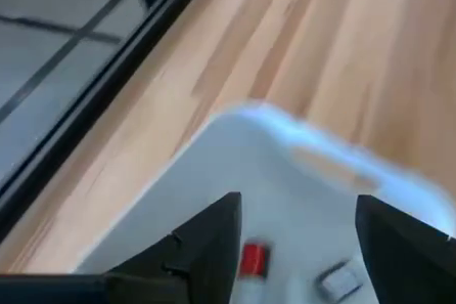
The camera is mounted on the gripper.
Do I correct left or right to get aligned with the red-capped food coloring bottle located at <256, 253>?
left
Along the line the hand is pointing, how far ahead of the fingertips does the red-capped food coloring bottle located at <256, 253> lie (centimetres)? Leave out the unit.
7.6
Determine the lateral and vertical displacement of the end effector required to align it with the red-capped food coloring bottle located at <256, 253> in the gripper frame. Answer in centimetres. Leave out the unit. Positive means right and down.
(-2.2, 7.3)
